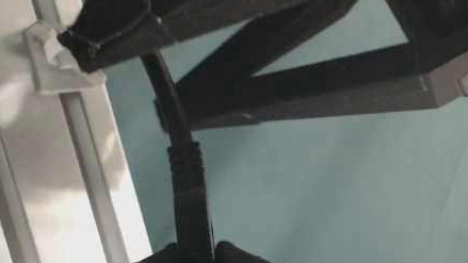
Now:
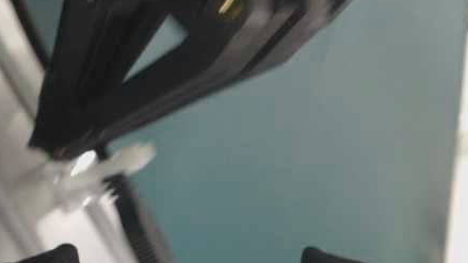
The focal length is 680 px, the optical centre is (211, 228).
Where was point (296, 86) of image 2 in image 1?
out of view
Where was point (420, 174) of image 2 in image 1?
out of view
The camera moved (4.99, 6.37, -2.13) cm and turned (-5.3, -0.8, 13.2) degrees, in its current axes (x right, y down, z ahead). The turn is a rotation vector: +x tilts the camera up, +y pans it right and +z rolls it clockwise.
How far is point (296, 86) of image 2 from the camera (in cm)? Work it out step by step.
Match in image 1: out of view, so can't triangulate
Depth by eye ≈ 37.8 cm
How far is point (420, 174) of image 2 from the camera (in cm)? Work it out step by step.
Match in image 1: out of view, so can't triangulate
Depth by eye ≈ 43.9 cm
